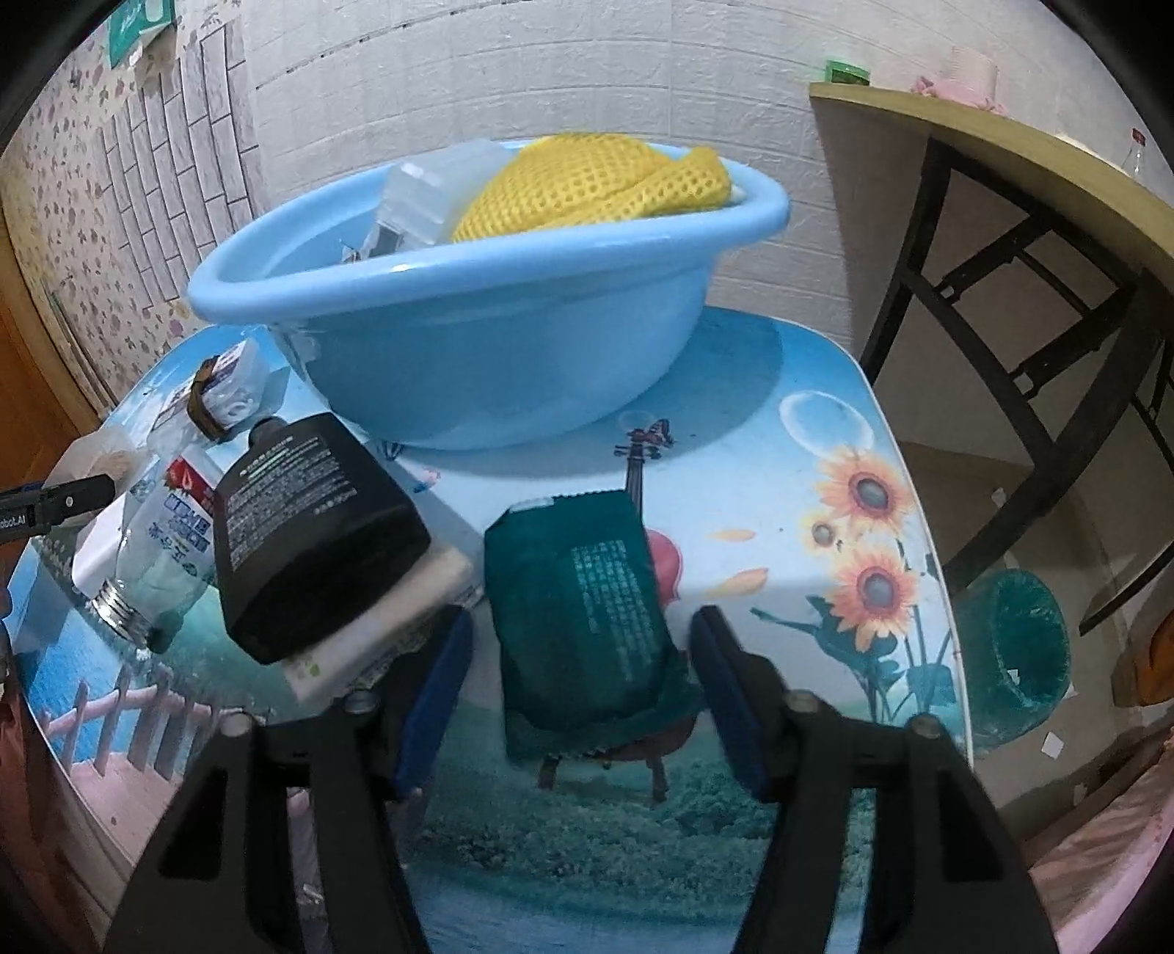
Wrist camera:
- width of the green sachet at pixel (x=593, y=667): 1.8 inches
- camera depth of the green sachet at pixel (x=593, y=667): 4.4 inches
